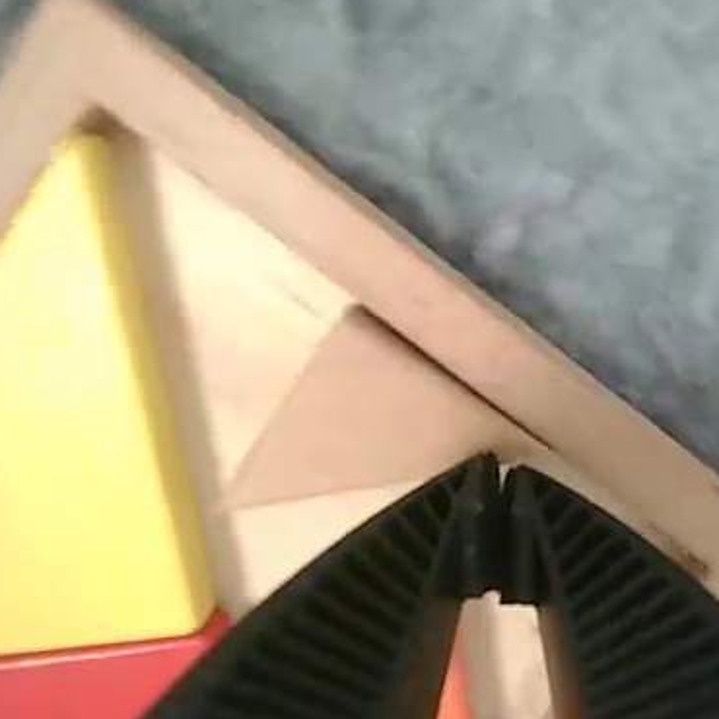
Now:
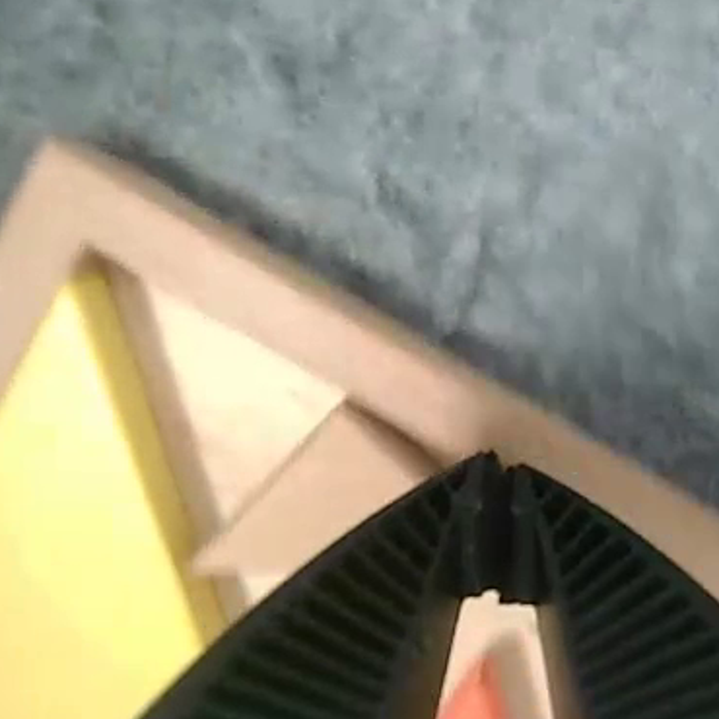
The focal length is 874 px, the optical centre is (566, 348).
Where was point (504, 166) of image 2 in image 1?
[550, 157]
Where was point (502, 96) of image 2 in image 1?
[565, 88]
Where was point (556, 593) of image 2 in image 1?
on the gripper
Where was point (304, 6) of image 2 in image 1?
out of view
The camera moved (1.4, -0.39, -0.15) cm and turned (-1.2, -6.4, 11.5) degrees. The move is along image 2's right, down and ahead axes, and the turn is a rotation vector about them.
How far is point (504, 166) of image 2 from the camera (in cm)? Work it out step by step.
Match in image 1: (550, 157)
Lens distortion: small
Corrected for the turn = (550, 157) rotated by (1.2, 6.4, -11.5) degrees = (607, 135)
Shift in x = 607 - 504 = 103 px
Pixels from centre = 607 - 566 = 41 px
Depth = (focal length * move right - pixels from centre * move ahead) / shift = (874 * 1.4 - 41 * (-0.15)) / 103 = (1223.6 - (-6.15)) / 103 = 1229.75 / 103 = 11.9 cm
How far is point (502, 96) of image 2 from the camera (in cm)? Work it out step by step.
Match in image 1: (565, 88)
Lens distortion: small
Corrected for the turn = (565, 88) rotated by (1.2, 6.4, -11.5) degrees = (608, 63)
Shift in x = 608 - 502 = 106 px
Pixels from centre = 608 - 566 = 42 px
Depth = (focal length * move right - pixels from centre * move ahead) / shift = (874 * 1.4 - 42 * (-0.15)) / 106 = (1223.6 - (-6.3)) / 106 = 1229.9 / 106 = 11.6 cm
